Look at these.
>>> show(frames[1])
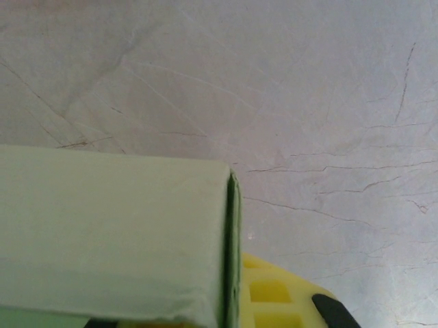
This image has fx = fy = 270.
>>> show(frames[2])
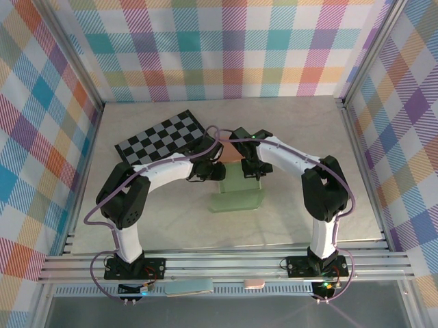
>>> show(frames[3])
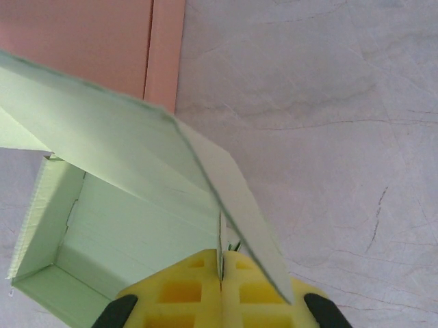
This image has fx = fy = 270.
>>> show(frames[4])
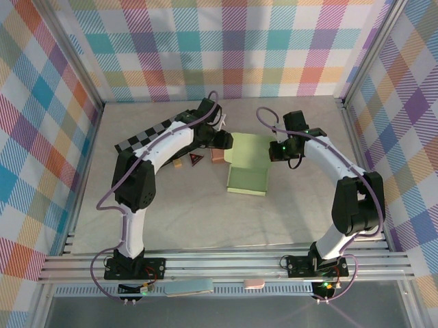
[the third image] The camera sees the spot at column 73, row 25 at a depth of 18.4 cm.
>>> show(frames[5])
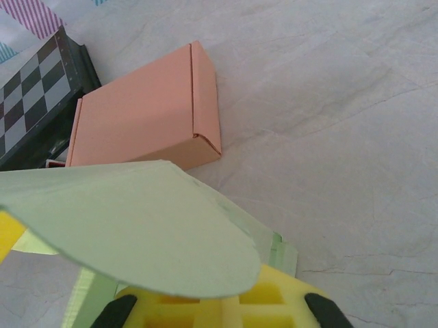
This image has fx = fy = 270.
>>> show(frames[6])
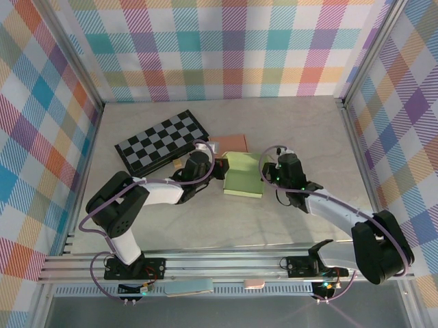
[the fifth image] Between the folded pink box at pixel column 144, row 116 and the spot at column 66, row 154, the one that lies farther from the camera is the spot at column 66, row 154.
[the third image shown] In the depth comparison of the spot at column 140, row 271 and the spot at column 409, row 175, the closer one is the spot at column 409, row 175.
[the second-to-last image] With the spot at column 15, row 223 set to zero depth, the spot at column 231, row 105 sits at 9.7 cm.
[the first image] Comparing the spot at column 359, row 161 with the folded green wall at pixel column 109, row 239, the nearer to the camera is the folded green wall at pixel column 109, row 239.
